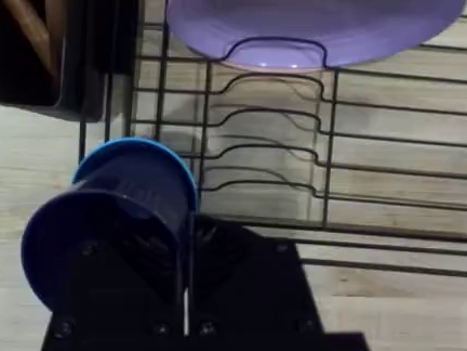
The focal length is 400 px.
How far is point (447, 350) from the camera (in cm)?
36.7
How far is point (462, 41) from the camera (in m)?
0.35
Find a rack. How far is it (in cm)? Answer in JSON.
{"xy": [316, 139], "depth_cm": 35.4}
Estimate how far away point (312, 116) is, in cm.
35.2
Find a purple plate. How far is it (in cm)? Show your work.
Position in the image: (365, 30)
Edge pixels: (175, 35), (436, 35)
Size in pixels = 436 - 175 = 261 px
Actual size: about 17.4 cm
Depth = focal length * actual size / size in pixels = 400 * 17.4 / 261 = 26.7 cm
